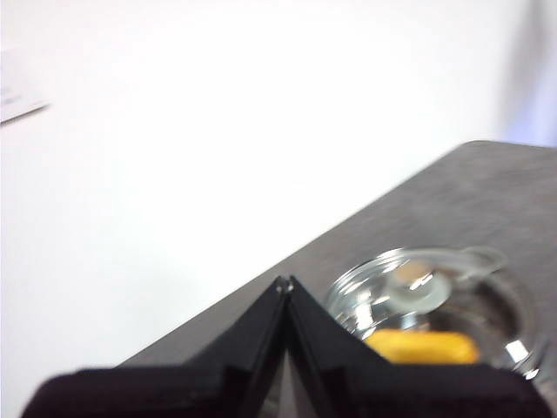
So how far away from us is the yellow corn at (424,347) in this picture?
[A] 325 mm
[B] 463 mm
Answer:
[B] 463 mm
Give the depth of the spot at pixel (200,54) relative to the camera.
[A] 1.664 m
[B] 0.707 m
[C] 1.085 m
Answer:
[B] 0.707 m
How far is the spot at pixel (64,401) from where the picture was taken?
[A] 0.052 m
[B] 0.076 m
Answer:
[A] 0.052 m
